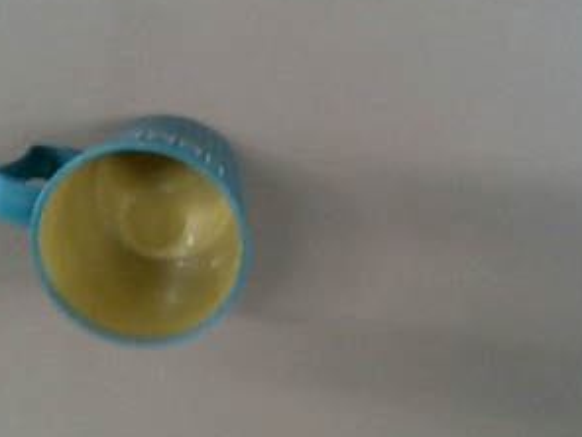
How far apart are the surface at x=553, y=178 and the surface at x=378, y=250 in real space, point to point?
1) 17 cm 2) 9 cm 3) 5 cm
2
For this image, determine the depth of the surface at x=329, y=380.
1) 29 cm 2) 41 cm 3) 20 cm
2
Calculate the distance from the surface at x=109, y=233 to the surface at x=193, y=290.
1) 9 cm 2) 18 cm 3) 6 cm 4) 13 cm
3
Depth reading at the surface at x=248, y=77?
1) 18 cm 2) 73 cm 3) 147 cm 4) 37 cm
4
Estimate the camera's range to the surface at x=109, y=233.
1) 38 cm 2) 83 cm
1
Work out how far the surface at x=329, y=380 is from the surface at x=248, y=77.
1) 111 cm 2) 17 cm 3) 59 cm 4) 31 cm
2
